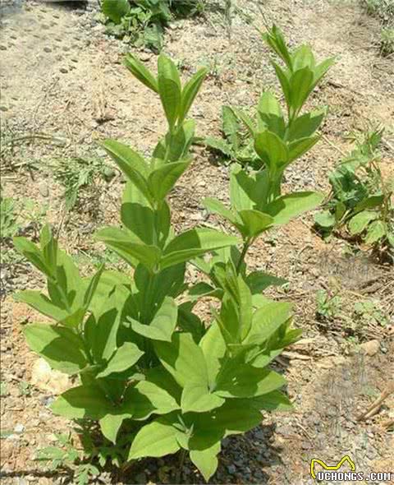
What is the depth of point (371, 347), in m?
2.695
